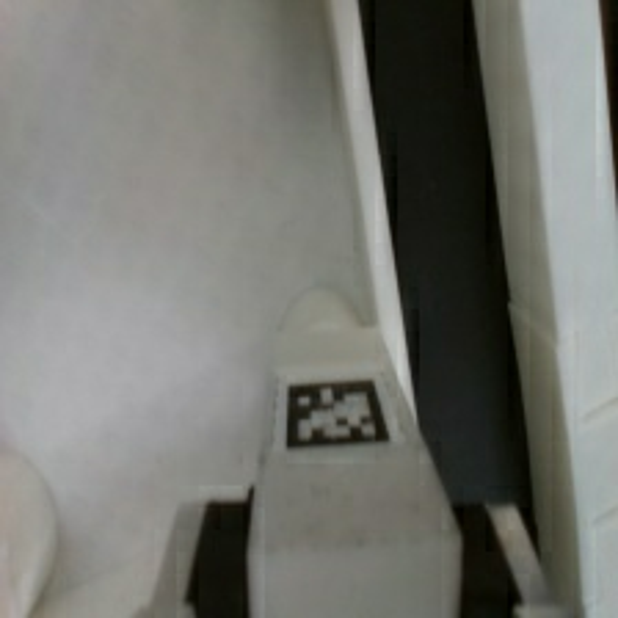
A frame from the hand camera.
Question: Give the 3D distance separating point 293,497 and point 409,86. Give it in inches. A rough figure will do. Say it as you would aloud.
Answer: Four inches.

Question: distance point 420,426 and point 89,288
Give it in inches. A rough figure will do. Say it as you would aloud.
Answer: Five inches.

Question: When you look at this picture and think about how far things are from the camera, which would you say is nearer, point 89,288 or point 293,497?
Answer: Point 293,497.

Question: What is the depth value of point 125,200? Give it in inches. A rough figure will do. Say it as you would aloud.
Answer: Six inches.

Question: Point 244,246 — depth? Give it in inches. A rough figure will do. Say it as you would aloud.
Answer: Six inches.

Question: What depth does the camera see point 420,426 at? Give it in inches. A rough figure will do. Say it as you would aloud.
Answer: Six inches.

